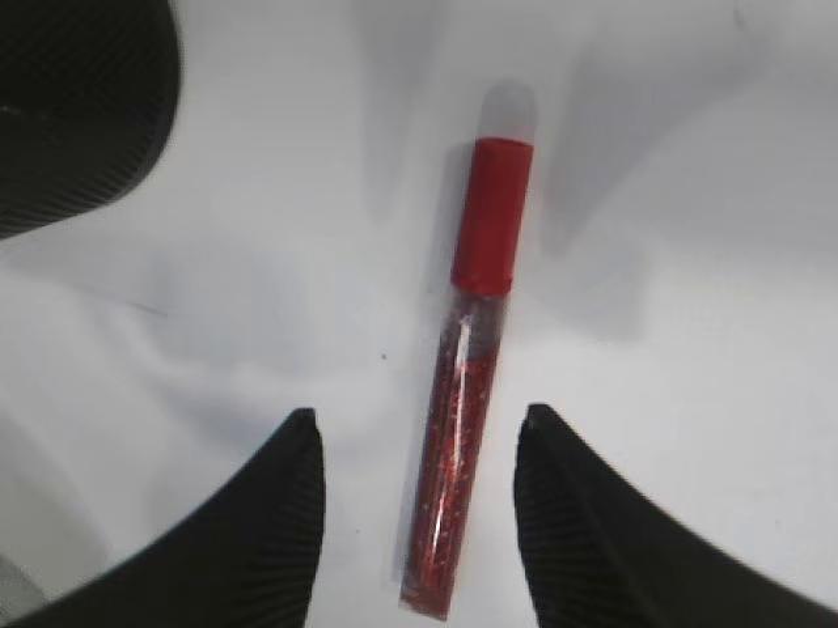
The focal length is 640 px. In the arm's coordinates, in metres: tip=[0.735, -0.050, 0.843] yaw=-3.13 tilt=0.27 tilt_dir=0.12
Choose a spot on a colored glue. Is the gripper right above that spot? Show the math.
Colored glue: pixel (473, 391)
Going straight down, the gripper lands at: (450, 337)
Error right in the image ≈ 0.006 m
Error up in the image ≈ -0.013 m
Image right, in the arm's axes = (cos(yaw), sin(yaw)) = (cos(-3.13), sin(-3.13)) = (-1.000, -0.012)
Image up, in the arm's axes = (-sin(yaw), cos(yaw)) = (0.012, -1.000)
Move = error right × image right + error up × image up = 0.006 × (-1.000, -0.012) + (-0.013) × (0.012, -1.000) = (-0.006, 0.013) m
Target = tip + move = (0.735, -0.050) + (-0.006, 0.013) = (0.729, -0.037) m
Distance to move = √((-0.006)² + 0.013²) = 0.014 m
Lined up (within 0.02 m)? 0.014 < 0.02, so yes
